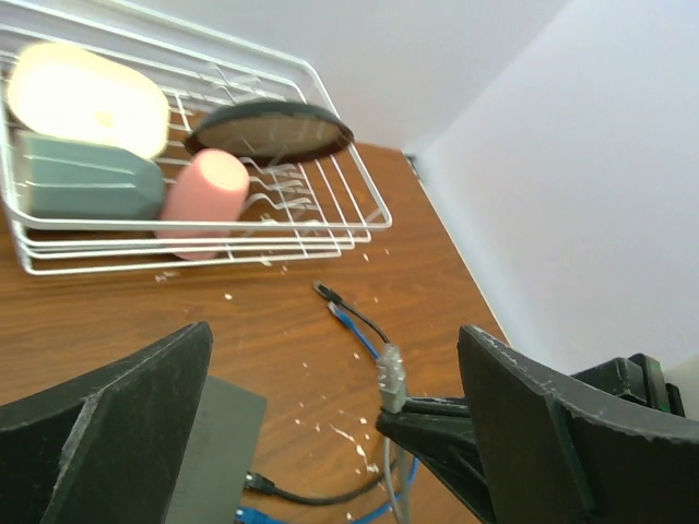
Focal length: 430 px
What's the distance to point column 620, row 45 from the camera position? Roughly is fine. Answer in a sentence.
Point column 620, row 45 has a depth from the camera of 0.70 m.
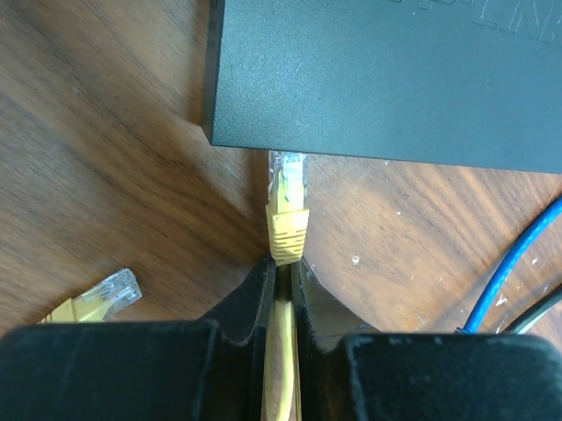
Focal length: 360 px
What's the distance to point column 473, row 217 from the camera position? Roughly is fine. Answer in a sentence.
Point column 473, row 217 has a depth from the camera of 0.18 m.
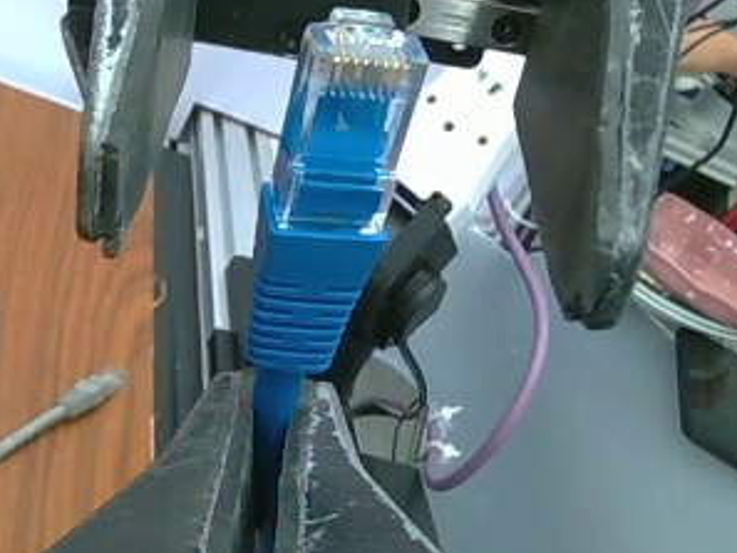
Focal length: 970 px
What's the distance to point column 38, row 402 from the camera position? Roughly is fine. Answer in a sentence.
Point column 38, row 402 has a depth from the camera of 0.47 m.
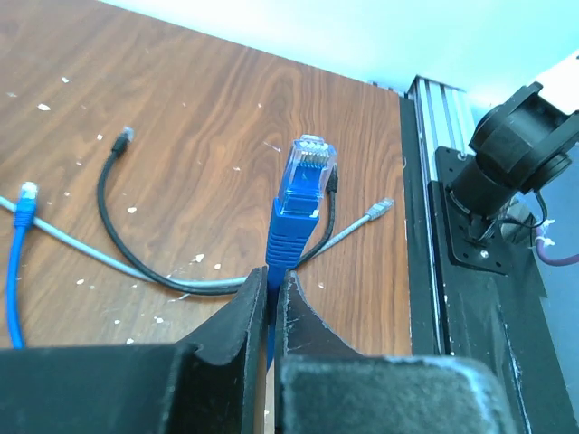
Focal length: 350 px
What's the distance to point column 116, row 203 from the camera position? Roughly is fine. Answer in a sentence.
Point column 116, row 203 has a depth from the camera of 0.34 m.
